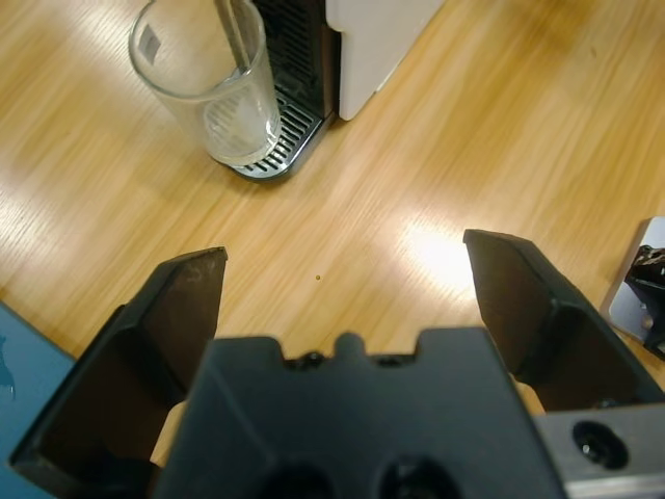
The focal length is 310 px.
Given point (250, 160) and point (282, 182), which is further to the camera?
point (282, 182)

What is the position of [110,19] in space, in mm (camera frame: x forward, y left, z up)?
(280, 216, 236)

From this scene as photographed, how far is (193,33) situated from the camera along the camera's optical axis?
0.193 m

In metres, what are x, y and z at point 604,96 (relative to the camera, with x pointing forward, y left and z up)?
(0.292, -0.257, 0.168)

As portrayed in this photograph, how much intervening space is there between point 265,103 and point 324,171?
88 millimetres

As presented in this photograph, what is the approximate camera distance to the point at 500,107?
0.285m

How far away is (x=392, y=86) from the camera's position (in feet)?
0.931

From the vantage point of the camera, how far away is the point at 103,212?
0.258 meters

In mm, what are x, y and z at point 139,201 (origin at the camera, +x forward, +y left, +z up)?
(261, 169, 58)

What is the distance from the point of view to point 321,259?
26.1cm

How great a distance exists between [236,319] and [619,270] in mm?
334

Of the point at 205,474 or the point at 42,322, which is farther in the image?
the point at 42,322

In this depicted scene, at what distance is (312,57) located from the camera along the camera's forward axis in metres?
0.194

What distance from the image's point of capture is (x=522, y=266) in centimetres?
8.6

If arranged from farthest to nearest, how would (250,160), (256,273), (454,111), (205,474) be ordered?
(454,111) → (256,273) → (250,160) → (205,474)

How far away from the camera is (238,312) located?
0.829 feet

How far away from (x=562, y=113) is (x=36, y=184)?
1.563 ft

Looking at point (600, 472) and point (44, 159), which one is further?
point (44, 159)

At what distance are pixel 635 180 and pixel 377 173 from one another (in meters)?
0.242

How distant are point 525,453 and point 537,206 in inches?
11.44

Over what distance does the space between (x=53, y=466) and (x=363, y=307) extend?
0.217m

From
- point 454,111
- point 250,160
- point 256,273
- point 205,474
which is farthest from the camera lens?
point 454,111

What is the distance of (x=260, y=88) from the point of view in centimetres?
17.6
